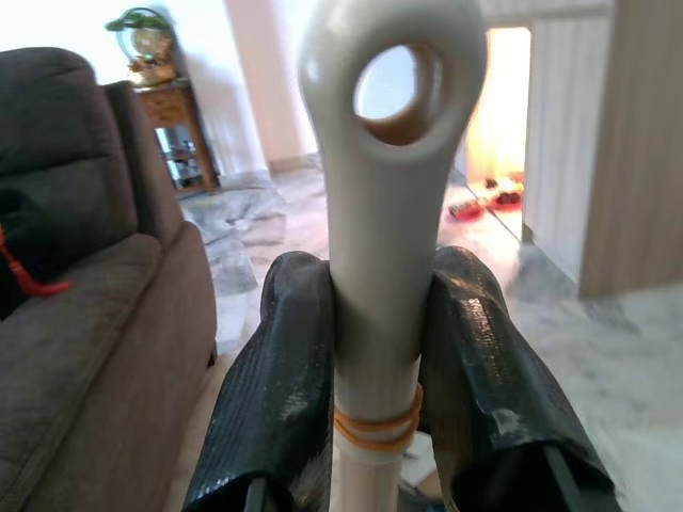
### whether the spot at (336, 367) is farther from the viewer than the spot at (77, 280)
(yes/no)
no

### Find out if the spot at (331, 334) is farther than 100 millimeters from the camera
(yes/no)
no

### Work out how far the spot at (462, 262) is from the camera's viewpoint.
89 millimeters

